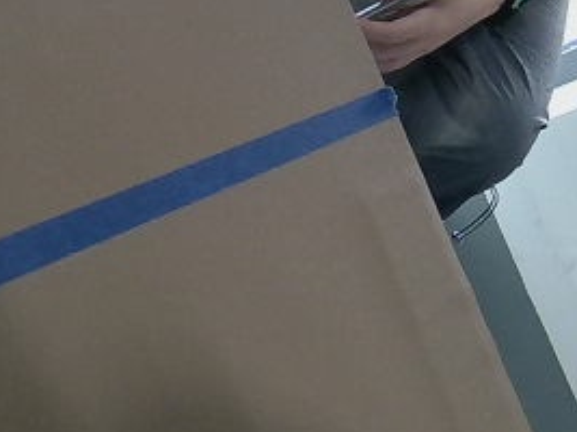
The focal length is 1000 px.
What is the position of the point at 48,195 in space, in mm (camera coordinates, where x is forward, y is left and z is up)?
(244, 59, 5)

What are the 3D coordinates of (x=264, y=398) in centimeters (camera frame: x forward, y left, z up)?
(27.2, 0.7, -5.0)

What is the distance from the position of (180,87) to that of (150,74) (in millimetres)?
10

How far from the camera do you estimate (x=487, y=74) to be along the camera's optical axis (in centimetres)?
95.8

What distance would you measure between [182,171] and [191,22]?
0.046 metres

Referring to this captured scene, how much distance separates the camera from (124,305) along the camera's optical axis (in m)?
0.250

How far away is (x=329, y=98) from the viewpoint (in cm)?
32.1

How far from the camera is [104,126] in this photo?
0.854ft

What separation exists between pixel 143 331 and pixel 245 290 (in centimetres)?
3.7

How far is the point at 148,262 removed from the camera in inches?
10.17

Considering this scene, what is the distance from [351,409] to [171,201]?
83mm

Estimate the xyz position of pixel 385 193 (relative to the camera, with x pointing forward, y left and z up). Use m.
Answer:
(0.328, -0.031, 0.007)

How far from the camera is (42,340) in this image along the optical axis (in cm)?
23.2

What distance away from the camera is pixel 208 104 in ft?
0.939

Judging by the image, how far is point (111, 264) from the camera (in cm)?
25.1

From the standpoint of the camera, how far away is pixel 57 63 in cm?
25.5
